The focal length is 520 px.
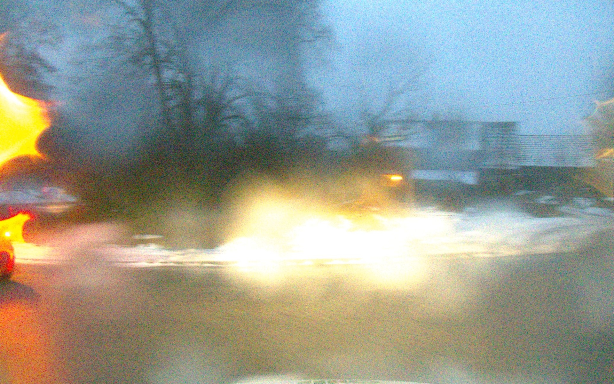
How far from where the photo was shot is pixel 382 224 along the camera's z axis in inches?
637

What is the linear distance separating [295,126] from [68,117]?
526 inches

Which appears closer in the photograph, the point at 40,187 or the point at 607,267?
the point at 607,267

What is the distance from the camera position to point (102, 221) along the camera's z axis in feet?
59.3

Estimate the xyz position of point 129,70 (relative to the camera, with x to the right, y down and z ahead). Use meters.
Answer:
(-7.90, -4.85, 22.28)

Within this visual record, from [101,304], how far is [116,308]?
1.52ft

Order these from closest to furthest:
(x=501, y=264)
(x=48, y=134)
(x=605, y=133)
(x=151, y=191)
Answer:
(x=501, y=264), (x=151, y=191), (x=48, y=134), (x=605, y=133)

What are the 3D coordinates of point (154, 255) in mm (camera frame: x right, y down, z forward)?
(-4374, 1767, 14358)

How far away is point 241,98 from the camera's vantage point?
2769cm

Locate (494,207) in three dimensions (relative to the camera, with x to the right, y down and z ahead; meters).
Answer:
(11.37, 1.13, 32.09)

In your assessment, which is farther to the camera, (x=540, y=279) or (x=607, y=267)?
(x=607, y=267)

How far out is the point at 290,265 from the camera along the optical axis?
12.2m

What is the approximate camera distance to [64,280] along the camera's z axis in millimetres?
10666

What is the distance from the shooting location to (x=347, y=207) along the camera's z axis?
1680 centimetres

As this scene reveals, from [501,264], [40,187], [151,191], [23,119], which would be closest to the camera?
[501,264]

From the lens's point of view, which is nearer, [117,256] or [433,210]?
[117,256]

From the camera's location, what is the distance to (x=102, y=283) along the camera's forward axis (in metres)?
10.0

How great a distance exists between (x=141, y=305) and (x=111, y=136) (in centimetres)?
1594

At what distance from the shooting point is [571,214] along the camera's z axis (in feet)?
82.7

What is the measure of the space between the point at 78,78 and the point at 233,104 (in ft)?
25.4

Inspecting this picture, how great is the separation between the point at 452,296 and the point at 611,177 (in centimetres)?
3897

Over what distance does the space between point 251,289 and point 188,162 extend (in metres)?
18.2

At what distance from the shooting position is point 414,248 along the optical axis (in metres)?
12.1
